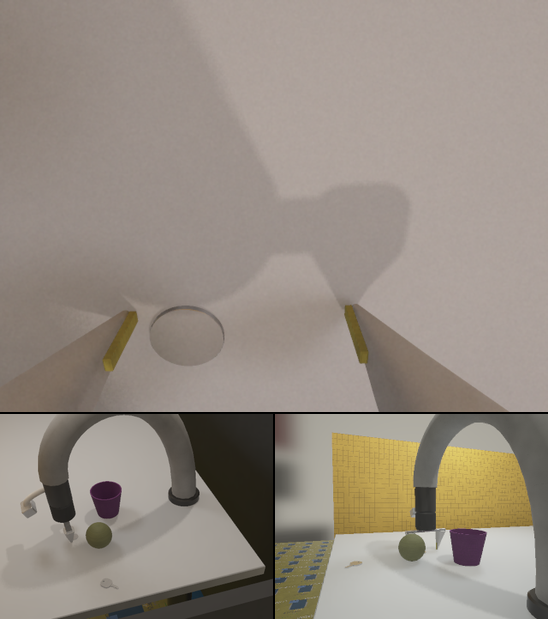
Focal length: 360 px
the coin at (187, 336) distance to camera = 11.8 cm
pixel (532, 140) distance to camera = 9.8 cm
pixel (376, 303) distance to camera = 11.8 cm
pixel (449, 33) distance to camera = 8.7 cm
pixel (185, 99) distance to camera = 9.0 cm
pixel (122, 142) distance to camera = 9.4 cm
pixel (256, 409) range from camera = 13.6 cm
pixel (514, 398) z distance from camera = 13.9 cm
